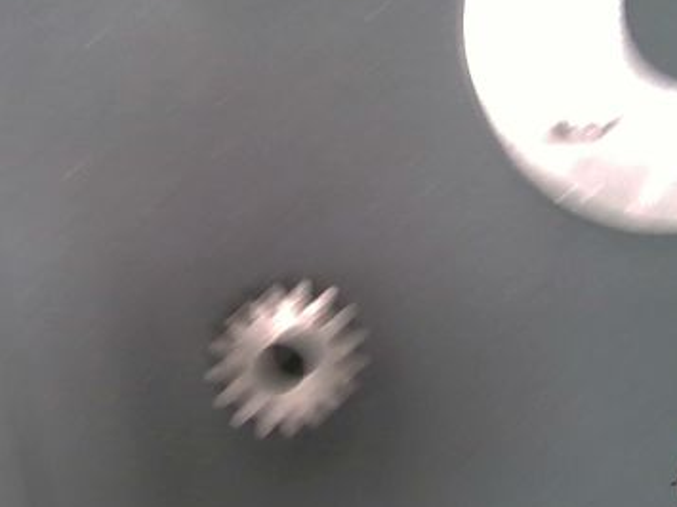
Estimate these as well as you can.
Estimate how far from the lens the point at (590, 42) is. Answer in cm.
23 cm

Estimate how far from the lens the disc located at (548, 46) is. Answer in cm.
23 cm

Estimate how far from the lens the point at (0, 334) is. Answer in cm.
21 cm

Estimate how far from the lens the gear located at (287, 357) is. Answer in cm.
23 cm

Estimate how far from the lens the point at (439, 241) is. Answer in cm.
24 cm

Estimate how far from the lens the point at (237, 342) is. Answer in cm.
22 cm

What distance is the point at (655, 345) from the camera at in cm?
25 cm

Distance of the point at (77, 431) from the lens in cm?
22 cm

